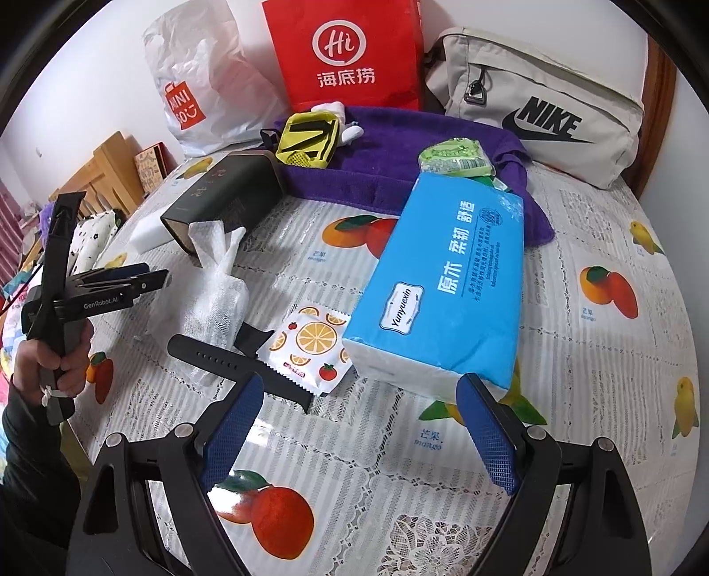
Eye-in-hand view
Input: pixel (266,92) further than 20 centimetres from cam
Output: Yep.
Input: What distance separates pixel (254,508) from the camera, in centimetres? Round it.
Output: 13 centimetres.
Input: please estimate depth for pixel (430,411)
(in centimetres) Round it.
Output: 16 centimetres.
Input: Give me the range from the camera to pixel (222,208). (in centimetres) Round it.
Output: 22 centimetres.
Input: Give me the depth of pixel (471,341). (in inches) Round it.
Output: 5 inches.
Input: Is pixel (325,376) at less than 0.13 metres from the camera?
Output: Nope.
